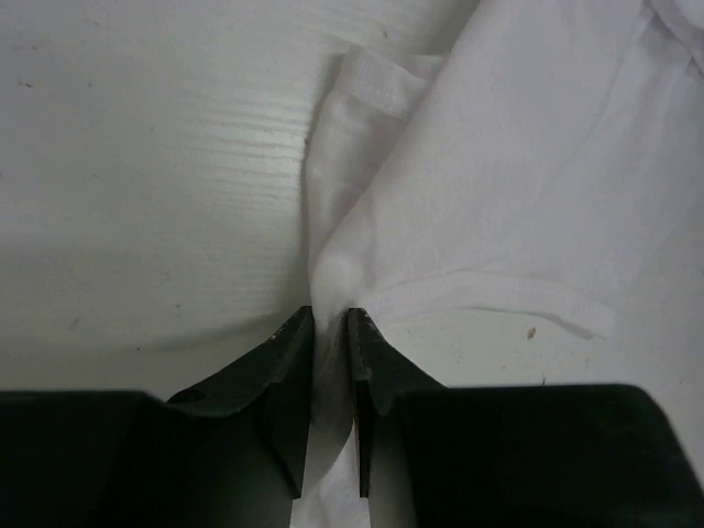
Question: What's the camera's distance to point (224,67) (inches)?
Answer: About 5.3 in.

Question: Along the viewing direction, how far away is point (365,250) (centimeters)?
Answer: About 15.1 cm.

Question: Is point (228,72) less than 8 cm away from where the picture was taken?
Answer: No.

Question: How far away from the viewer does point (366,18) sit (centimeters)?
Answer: About 15.0 cm.

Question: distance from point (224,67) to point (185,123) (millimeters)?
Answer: About 22 mm.

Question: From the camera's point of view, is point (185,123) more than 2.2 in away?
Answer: Yes.

